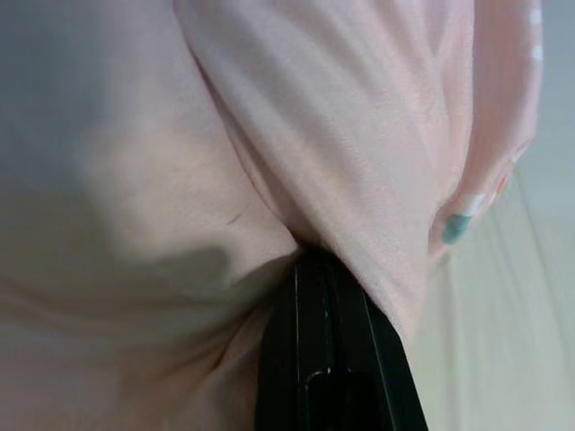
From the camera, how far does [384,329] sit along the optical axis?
0.071 metres

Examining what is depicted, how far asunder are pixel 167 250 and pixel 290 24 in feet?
0.171

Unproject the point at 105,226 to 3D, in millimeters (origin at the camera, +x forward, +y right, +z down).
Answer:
(71, -36, 3)

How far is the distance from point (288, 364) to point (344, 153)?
0.044 m

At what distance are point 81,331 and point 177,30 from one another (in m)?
0.072

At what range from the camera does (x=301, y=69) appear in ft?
0.243

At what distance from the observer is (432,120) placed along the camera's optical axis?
10.7 centimetres

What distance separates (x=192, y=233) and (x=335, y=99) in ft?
0.137

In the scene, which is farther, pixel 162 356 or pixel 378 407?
pixel 162 356

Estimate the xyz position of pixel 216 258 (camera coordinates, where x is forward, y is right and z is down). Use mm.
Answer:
(80, -15, 10)

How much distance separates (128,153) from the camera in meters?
0.067

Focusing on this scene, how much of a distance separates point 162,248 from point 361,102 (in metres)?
0.054

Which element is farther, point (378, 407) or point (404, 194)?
point (404, 194)

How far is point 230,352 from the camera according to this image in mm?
85

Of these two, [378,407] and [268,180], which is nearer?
[378,407]

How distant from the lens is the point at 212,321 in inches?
3.49

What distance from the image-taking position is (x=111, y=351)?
0.090 m

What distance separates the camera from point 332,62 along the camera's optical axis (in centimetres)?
7.8

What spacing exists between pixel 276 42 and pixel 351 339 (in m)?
0.059

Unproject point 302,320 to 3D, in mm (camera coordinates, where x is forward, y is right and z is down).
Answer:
(71, 3, 21)

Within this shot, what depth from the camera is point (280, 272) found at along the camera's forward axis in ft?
0.284
